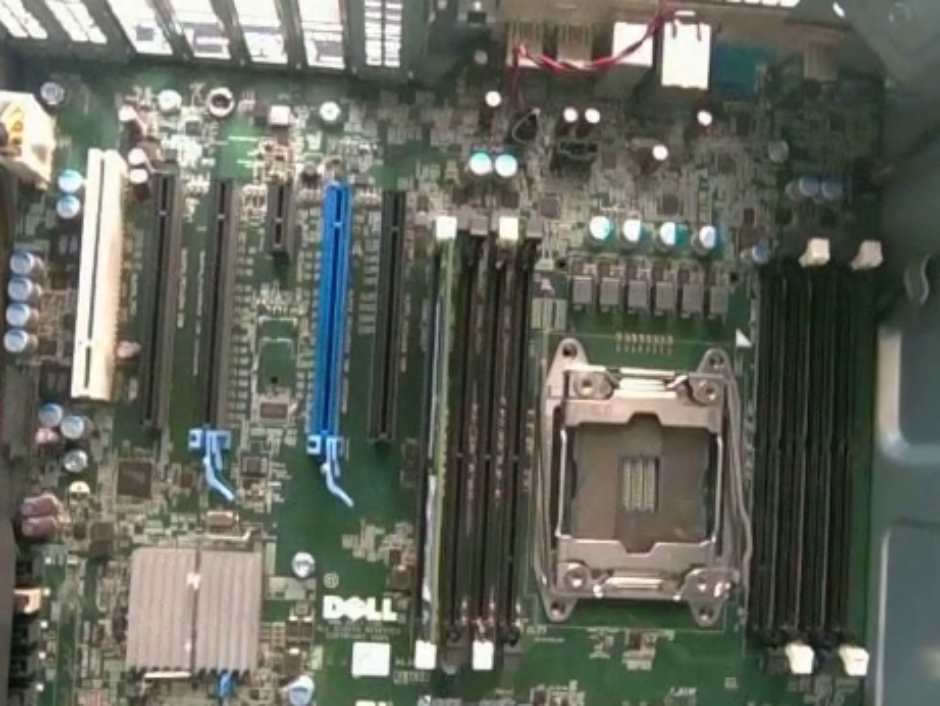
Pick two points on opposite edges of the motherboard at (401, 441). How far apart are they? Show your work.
Physical size ≈ 30.6 cm
Endpoints: (35, 432), (866, 453)
Size in pixels = sqrt((866 - 35)^2 + (453 - 432)^2) = 831 px
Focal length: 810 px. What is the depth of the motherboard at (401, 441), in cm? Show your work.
Depth = focal length * physical size / size in pixels = 810 * 30.6 / 831 = 29.8 cm
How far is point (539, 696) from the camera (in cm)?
29.6
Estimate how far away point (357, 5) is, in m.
0.25
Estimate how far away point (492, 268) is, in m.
0.30
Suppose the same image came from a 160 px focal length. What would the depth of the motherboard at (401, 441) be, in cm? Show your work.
Depth = focal length * physical size / size in pixels = 160 * 30.6 / 831 = 5.9 cm
